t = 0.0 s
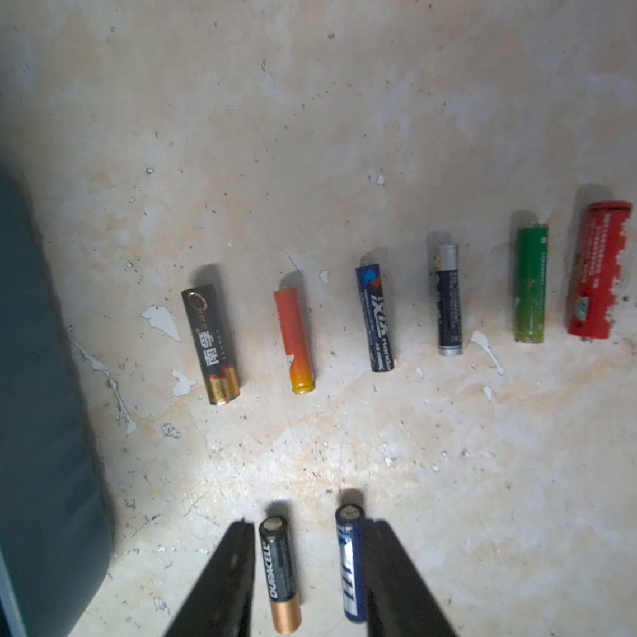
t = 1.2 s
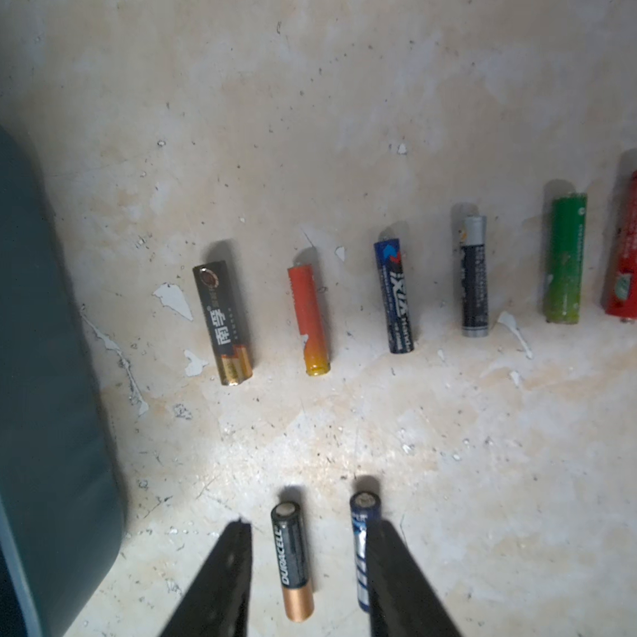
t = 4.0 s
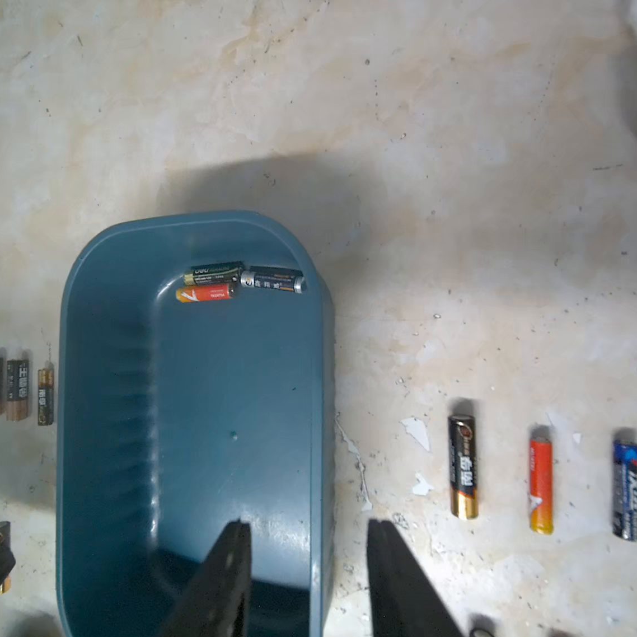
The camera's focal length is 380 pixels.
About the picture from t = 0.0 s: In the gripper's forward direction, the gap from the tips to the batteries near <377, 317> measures 7.8 centimetres.
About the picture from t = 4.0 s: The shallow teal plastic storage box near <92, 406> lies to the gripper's left.
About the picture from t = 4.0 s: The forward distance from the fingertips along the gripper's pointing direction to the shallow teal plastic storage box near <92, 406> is 12.7 centimetres.
